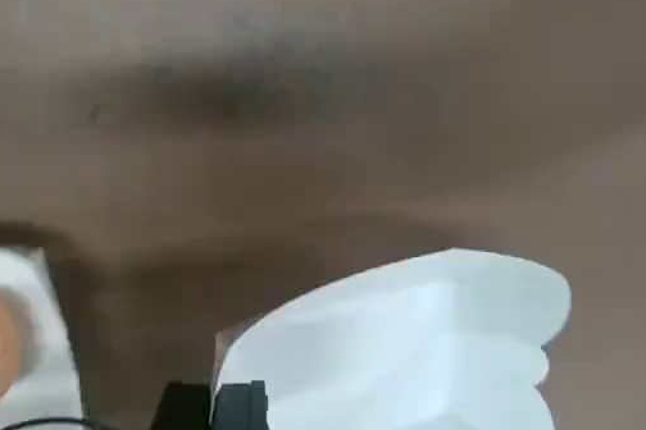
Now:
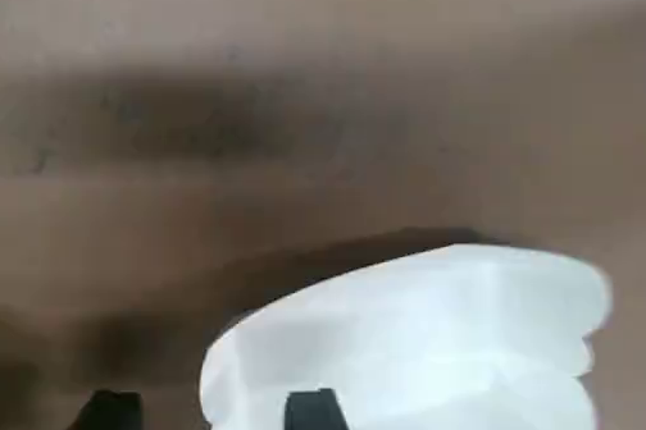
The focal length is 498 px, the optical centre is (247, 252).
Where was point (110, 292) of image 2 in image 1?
[150, 218]
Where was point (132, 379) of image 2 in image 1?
[169, 290]
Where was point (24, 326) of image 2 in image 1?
[84, 247]
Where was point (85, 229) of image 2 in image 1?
[128, 167]
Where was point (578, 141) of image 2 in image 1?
[535, 81]
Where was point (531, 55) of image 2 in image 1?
[489, 9]
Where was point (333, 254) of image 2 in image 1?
[329, 183]
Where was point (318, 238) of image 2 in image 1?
[315, 170]
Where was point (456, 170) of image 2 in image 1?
[430, 110]
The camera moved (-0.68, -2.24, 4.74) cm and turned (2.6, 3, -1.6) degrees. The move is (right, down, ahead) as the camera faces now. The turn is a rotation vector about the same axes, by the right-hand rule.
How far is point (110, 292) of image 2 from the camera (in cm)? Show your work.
In image 1: (150, 218)
Lens distortion: small
Corrected for the turn = (150, 218) rotated by (-2.6, -3, 1.6) degrees = (124, 237)
Disparity in y = 237 - 292 = -55 px
Pixels from centre = 237 - 252 = -15 px
Depth = (focal length * move down - pixels from centre * move ahead) / disparity = (498 * (-2.24) - (-15) * 4.74) / (-55) = (-1115.52 - (-71.1)) / (-55) = -1044.42 / (-55) = 19.0 cm
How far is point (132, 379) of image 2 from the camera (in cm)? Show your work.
In image 1: (169, 290)
Lens distortion: small
Corrected for the turn = (169, 290) rotated by (-2.6, -3, 1.6) degrees = (140, 311)
Disparity in y = 311 - 379 = -68 px
Pixels from centre = 311 - 252 = 59 px
Depth = (focal length * move down - pixels from centre * move ahead) / disparity = (498 * (-2.24) - 59 * 4.74) / (-68) = (-1115.52 - 279.66) / (-68) = -1395.18 / (-68) = 20.5 cm
